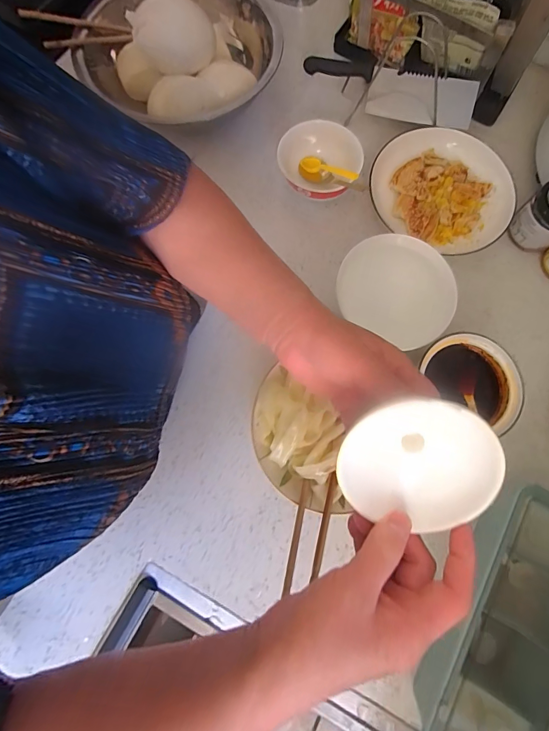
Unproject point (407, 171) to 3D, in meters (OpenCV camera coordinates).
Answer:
(0.192, -0.282, 0.467)

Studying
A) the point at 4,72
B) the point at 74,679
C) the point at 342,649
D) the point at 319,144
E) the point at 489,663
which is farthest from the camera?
the point at 319,144

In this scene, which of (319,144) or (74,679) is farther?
(319,144)

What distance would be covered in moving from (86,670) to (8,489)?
15.3 cm

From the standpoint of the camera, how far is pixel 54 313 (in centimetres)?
23.3

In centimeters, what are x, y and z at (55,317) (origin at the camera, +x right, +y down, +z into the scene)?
(-12.1, -3.4, 23.5)

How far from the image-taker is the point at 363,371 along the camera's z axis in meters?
0.254

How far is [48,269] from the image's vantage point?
8.78 inches

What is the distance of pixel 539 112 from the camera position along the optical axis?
49.1 cm

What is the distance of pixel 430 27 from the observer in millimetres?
405

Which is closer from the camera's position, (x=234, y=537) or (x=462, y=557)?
(x=462, y=557)

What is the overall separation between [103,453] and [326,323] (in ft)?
0.589

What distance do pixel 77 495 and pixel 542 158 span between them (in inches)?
27.56

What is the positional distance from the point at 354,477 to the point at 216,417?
10.29 inches

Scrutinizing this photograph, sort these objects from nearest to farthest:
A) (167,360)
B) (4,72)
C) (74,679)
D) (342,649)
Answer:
(4,72) < (342,649) < (74,679) < (167,360)

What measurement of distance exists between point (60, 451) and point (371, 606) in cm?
20.3

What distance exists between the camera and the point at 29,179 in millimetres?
206

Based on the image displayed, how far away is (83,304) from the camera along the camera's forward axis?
0.248 m

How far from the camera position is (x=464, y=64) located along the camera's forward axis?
43.4 cm

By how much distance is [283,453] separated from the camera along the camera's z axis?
1.379 ft

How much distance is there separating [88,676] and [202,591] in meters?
0.180

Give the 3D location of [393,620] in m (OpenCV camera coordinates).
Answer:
(0.071, 0.138, 0.234)

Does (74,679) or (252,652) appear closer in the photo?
(252,652)
